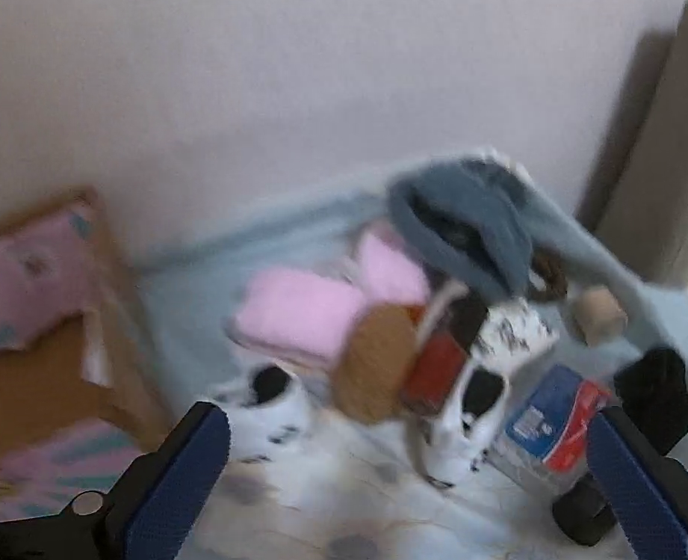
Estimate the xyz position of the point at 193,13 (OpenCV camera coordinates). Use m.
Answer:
(-0.101, -0.170, 0.248)

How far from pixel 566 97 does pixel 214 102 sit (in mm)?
347

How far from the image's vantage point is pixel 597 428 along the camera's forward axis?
9.3 cm

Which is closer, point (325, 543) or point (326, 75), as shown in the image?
point (325, 543)

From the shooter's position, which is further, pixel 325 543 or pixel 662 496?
pixel 325 543

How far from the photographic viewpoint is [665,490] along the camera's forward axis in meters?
0.062

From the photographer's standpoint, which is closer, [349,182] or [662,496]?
[662,496]

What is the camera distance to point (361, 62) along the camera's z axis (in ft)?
1.038

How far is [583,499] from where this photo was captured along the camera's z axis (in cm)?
22.0

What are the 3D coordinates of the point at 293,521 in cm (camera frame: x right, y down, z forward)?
(-3.2, 13.6, 23.6)

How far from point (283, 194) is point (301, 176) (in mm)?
22

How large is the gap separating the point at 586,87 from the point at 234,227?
38.4 centimetres

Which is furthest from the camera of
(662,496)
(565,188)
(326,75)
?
(565,188)

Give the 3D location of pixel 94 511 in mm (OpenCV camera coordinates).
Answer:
(-51, 43, 72)

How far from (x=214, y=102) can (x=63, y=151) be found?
11.3cm

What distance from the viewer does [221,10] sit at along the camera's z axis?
0.253m

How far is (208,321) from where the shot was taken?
0.337 m

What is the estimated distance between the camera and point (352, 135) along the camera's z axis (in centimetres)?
36.0

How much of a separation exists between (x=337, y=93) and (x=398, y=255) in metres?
0.134

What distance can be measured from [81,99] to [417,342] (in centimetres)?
28.2

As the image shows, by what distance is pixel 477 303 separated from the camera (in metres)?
0.320

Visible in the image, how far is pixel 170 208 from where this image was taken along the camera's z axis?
0.334 meters

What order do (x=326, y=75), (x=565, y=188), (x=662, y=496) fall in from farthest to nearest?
(x=565, y=188) → (x=326, y=75) → (x=662, y=496)
